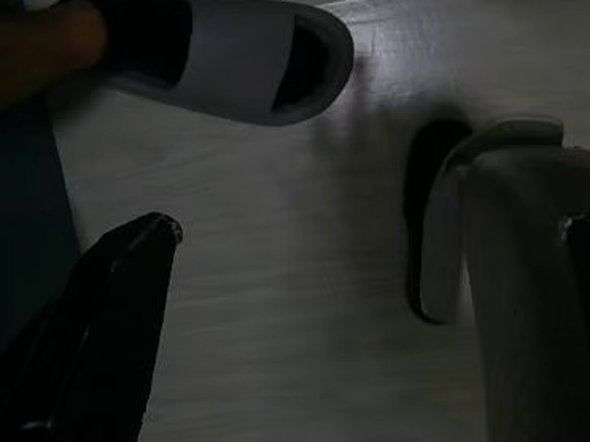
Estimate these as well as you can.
Determine whether the pale wood-look floor at <288, 315> is located at a distance greater than 90 centimetres from the camera.
No
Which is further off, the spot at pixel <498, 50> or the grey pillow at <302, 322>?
Can't see any grey pillow
